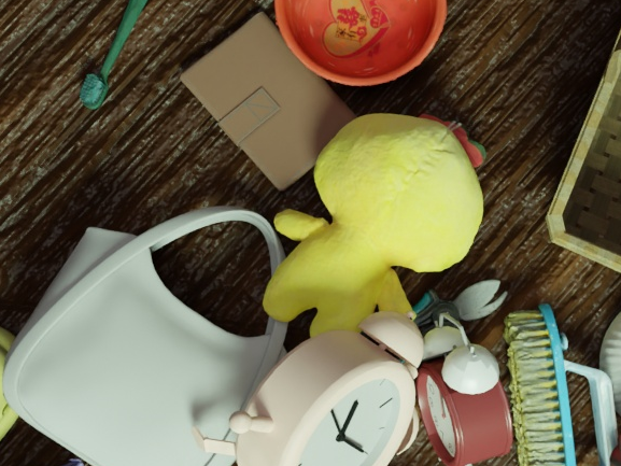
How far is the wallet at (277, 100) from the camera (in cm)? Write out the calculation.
Edge pixels: (206, 53), (309, 171)
True span ≈ 12.3 cm
Span in pixels = sqrt((309 - 206)^2 + (171 - 53)^2) = 157 px
Focal length ≈ 990 px
Distance from the camera = focal length * true span / span in pixels = 990 * 12.3 / 157 = 77.6 cm
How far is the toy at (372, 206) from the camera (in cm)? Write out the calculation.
Edge pixels: (357, 117), (355, 330)
True span ≈ 15.9 cm
Span in pixels = sqrt((357 - 355)^2 + (330 - 117)^2) = 213 px
Distance from the camera = focal length * true span / span in pixels = 990 * 15.9 / 213 = 73.9 cm
